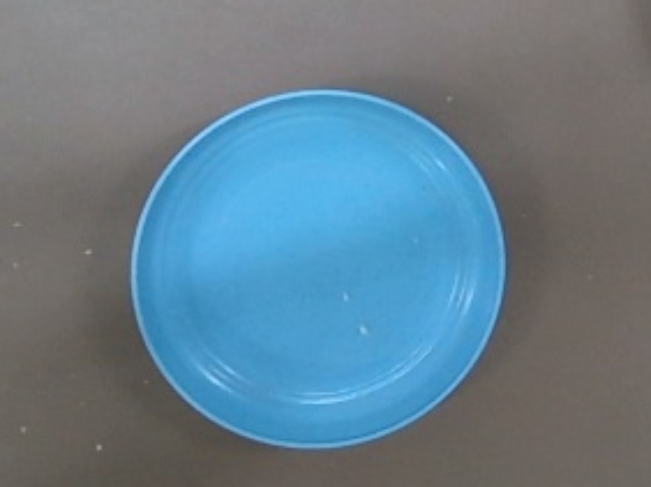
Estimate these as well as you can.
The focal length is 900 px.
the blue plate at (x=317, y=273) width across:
7.8 inches.
